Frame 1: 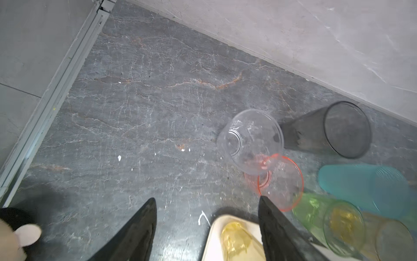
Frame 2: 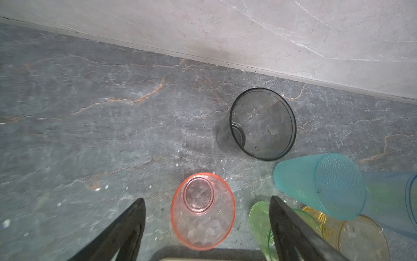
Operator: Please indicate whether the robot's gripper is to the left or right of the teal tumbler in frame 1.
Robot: left
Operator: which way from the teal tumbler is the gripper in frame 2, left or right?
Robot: left
